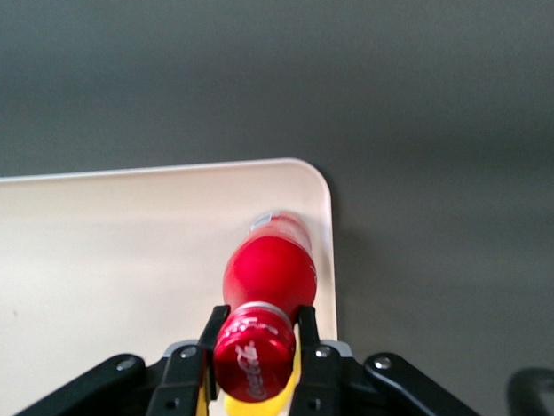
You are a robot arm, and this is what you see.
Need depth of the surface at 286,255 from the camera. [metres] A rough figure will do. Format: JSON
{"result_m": 0.16}
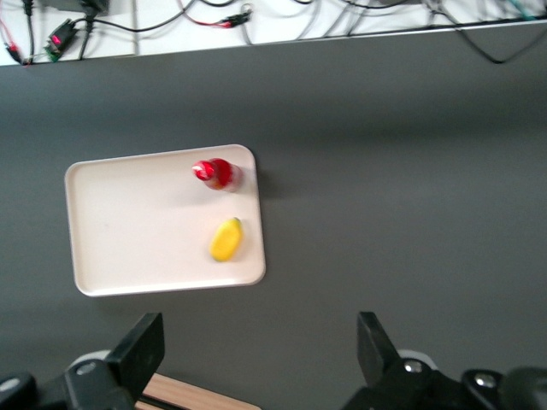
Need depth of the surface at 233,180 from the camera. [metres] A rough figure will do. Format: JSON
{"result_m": 0.62}
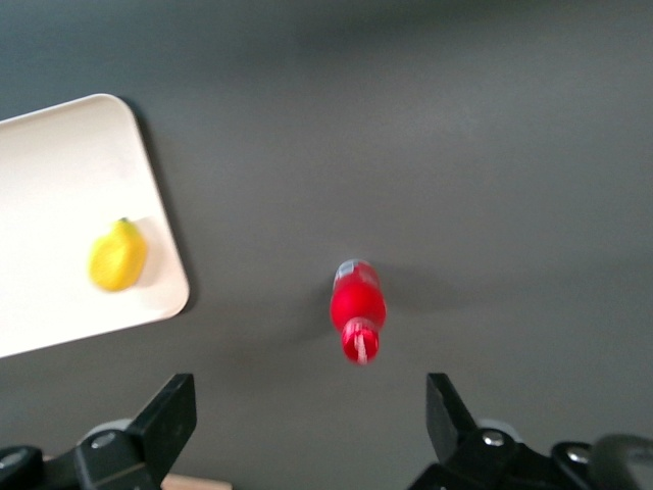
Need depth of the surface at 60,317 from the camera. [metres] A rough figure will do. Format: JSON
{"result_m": 0.47}
